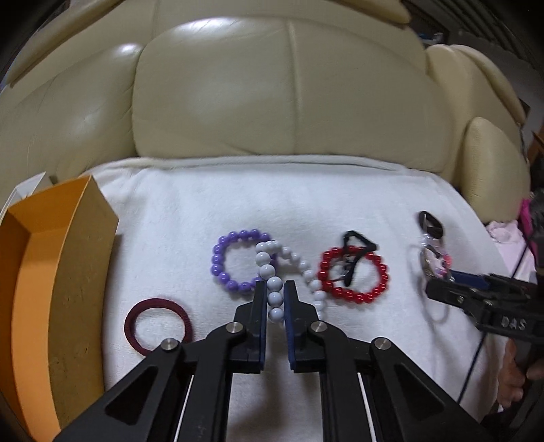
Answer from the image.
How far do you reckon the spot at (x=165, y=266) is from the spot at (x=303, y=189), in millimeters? 166 millimeters
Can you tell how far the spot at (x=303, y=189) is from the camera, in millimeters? 234 millimeters
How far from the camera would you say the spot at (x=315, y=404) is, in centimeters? 10.2 centimeters
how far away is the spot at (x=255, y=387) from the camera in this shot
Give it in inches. 4.2 inches
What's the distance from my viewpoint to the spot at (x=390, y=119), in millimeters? 265 millimeters
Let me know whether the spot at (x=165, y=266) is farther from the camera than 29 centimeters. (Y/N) N
